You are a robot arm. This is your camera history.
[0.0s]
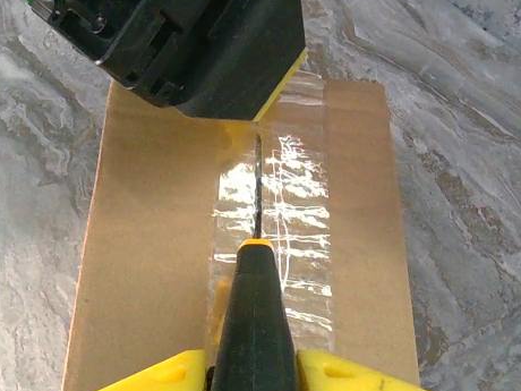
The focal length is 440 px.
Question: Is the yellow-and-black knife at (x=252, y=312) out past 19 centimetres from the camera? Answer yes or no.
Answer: no

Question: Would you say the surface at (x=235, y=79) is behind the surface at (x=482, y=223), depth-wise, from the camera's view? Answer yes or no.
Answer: no

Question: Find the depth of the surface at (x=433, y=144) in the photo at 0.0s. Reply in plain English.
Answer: Roughly 43.0 centimetres from the viewpoint.

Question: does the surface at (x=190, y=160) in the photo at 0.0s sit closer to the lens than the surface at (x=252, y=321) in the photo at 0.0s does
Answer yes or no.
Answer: no

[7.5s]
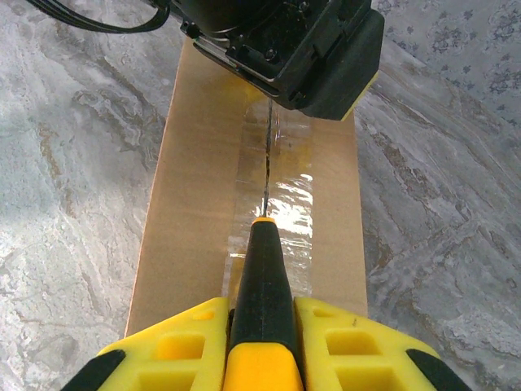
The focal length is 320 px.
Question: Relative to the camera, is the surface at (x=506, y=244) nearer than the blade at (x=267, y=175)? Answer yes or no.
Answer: no

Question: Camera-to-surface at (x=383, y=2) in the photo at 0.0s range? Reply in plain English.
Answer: Estimated at 49.5 centimetres.

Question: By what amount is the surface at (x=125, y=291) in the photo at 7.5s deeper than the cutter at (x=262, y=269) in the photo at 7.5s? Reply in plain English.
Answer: Estimated 21.9 centimetres.

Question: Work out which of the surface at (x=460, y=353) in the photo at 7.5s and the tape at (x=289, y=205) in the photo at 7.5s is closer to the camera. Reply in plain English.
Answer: The tape at (x=289, y=205) in the photo at 7.5s is closest.

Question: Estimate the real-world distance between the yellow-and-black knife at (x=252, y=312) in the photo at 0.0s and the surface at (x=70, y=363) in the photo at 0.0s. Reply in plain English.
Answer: The distance is about 9.2 centimetres.

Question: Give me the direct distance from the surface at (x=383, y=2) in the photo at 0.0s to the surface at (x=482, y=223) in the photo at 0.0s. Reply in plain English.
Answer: 26.5 centimetres or so.

